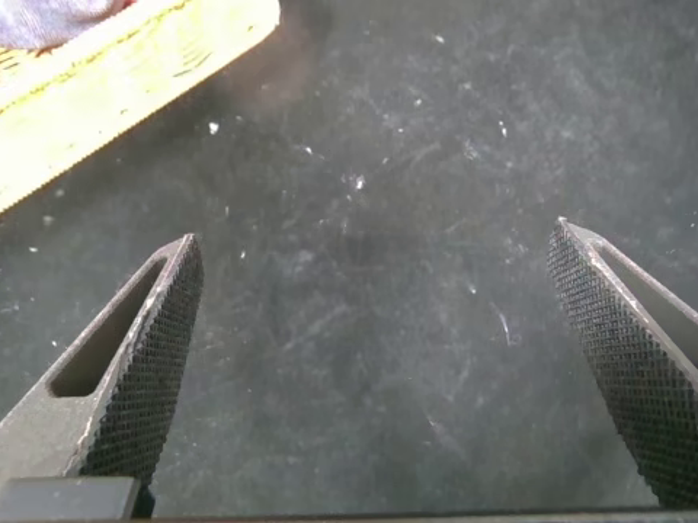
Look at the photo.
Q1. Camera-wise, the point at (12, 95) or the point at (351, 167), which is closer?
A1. the point at (12, 95)

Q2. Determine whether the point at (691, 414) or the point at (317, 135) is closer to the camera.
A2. the point at (691, 414)

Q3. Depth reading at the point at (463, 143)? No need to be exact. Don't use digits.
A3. twenty-nine centimetres

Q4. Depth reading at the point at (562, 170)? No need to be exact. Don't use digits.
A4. twenty-nine centimetres

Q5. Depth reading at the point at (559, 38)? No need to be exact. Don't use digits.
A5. thirty-two centimetres

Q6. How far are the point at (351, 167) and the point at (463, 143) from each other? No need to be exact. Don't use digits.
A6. seven centimetres

